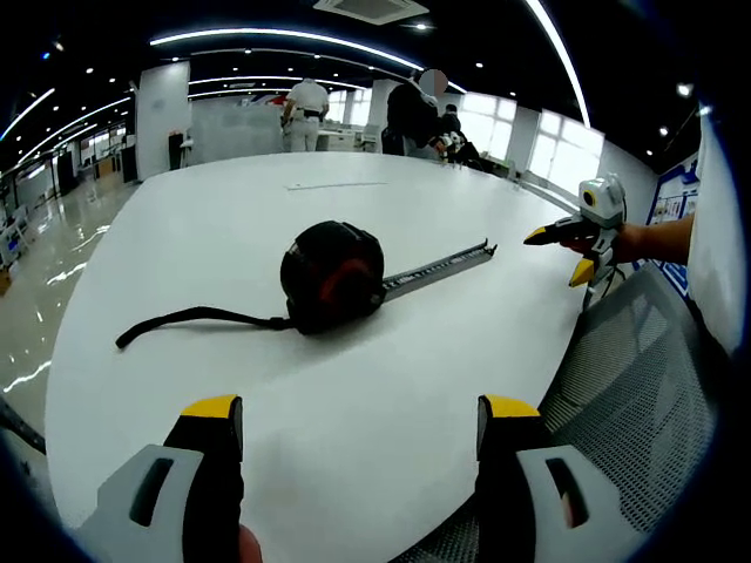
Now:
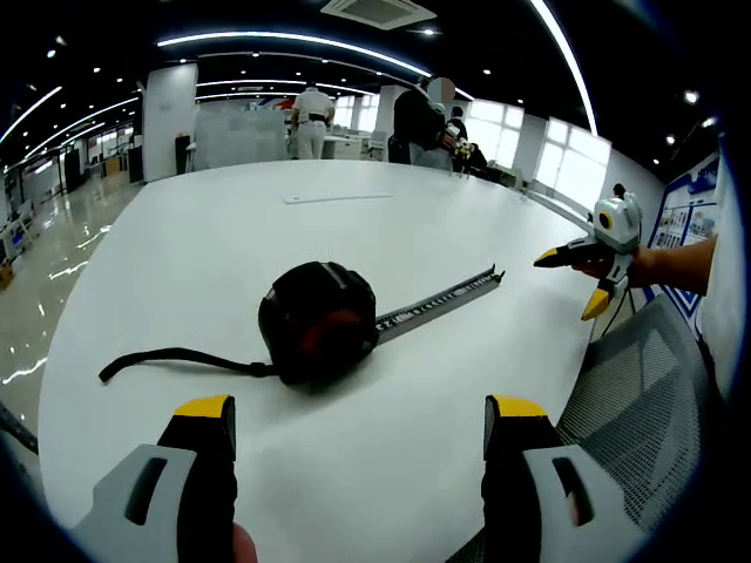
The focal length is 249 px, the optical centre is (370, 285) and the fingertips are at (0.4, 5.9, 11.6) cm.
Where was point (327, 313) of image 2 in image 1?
[344, 260]
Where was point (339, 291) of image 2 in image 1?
[355, 242]
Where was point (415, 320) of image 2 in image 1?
[417, 282]
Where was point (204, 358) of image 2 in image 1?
[226, 315]
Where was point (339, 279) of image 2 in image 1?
[354, 233]
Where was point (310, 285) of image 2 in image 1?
[329, 236]
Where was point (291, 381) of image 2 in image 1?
[307, 332]
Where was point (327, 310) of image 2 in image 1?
[345, 258]
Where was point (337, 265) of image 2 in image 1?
[350, 225]
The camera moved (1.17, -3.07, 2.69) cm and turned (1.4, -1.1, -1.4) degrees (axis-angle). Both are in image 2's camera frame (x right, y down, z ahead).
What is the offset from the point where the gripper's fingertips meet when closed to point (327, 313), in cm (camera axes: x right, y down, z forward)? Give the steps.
In image 1: (344, 260)
Lens distortion: small
With the camera's turn undone = (344, 260) rotated by (-1.4, 1.1, 1.4) degrees = (349, 266)
Disparity in y = 266 - 313 = -47 px
Pixels from centre = 266 - 285 = -19 px
Depth = (focal length × move down - pixels from centre × move ahead) / disparity = (249 × (-3.07) - (-19) × 2.69) / (-47) = (-764.43 - (-51.11)) / (-47) = -713.32 / (-47) = 15.2 cm
Right of the camera = (x - centre x) × depth / focal length = (327 - 370) × 15.2 / 249 = -2.6 cm
Down from the camera = (y - centre y) × depth / focal length = (313 - 285) × 15.2 / 249 = 1.7 cm
From the fingertips = (right, down, depth) - fingertips = (-2.6, 1.7, 15.2) - (0.4, 5.9, 11.6) = (-3.0, -4.2, 3.6) cm
Between the fingers? no
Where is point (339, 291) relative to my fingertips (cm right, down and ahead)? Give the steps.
In image 1: (355, 242)
Lens distortion: small
With the camera's turn undone = (355, 242) rotated by (-1.4, 1.1, 1.4) degrees = (361, 248)
Disparity in y = 248 - 291 = -43 px
Pixels from centre = 248 - 285 = -37 px
Depth = (focal length × move down - pixels from centre × move ahead) / disparity = (249 × (-3.07) - (-37) × 2.69) / (-43) = (-764.43 - (-99.53)) / (-43) = -664.9 / (-43) = 15.5 cm
Right of the camera = (x - centre x) × depth / focal length = (339 - 370) × 15.5 / 249 = -1.9 cm
Down from the camera = (y - centre y) × depth / focal length = (291 - 285) × 15.5 / 249 = 0.4 cm
From the fingertips = (right, down, depth) - fingertips = (-1.9, 0.4, 15.5) - (0.4, 5.9, 11.6) = (-2.3, -5.5, 3.9) cm
Between the fingers? no
